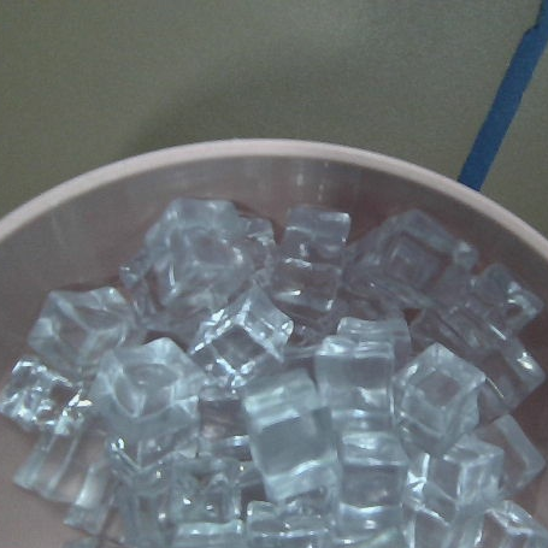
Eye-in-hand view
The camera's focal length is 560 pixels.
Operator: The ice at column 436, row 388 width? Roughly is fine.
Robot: I'd estimate 0.03 m.
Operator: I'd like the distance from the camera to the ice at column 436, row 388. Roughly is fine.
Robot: Its depth is about 0.16 m.
